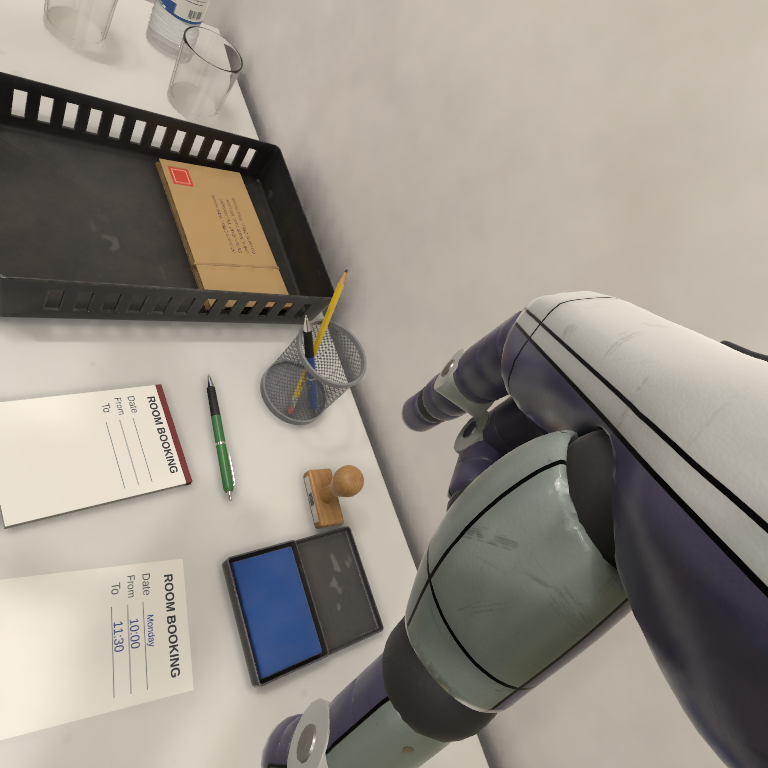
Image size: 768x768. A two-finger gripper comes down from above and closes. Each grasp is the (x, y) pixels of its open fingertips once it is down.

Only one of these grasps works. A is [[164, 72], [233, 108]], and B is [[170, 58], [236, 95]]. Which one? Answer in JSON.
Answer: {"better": "B", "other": "slips"}

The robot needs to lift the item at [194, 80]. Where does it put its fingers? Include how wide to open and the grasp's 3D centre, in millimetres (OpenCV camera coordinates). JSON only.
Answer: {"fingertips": [[173, 48], [238, 87]], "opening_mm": 90, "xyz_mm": [-241, -430, 752]}

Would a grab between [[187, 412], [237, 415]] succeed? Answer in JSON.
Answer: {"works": true}

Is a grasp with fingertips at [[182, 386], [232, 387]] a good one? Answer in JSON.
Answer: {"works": false, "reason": "off_balance"}

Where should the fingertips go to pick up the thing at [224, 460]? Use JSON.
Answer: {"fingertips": [[202, 437], [231, 436]]}

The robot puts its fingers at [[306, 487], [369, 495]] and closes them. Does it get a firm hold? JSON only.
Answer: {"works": true}

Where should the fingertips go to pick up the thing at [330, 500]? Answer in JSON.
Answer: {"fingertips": [[334, 454], [353, 520]]}

